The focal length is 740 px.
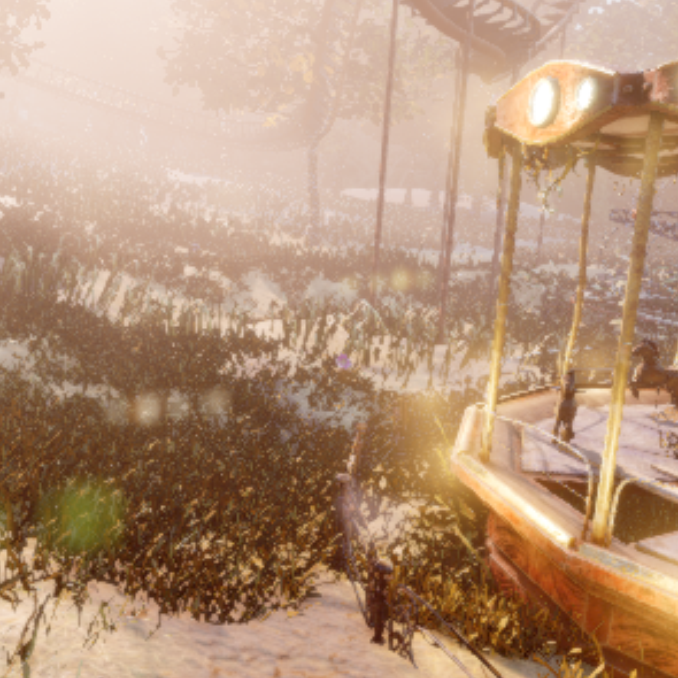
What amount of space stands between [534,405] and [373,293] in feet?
36.3

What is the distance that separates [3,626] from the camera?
187 inches

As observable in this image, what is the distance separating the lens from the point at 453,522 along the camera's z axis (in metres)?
9.31

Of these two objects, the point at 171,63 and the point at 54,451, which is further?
the point at 171,63

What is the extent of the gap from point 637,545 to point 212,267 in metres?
21.7

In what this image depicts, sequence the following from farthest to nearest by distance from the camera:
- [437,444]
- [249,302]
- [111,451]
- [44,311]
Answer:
[249,302] → [44,311] → [437,444] → [111,451]

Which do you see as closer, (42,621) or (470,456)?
(42,621)

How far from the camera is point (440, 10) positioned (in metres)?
19.1

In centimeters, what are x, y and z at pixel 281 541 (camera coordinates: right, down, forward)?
(-66, 224, 813)

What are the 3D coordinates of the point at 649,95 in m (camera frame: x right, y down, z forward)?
(2.13, -1.69, 5.24)

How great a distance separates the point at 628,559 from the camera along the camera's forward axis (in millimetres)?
5705

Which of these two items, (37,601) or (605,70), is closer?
(37,601)

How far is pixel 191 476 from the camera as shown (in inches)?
377

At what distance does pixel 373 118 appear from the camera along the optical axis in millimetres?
43226

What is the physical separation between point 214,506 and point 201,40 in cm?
3679

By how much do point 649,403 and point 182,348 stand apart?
8.26m

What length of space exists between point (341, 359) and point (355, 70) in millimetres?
25772

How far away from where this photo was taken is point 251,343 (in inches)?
573

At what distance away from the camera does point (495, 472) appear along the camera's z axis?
7.57 m

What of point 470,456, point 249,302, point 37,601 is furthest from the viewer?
point 249,302

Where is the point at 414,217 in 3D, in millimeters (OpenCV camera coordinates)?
(7689, -12808, 77948)

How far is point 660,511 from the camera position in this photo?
11.0 m

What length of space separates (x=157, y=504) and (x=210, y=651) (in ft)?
8.17
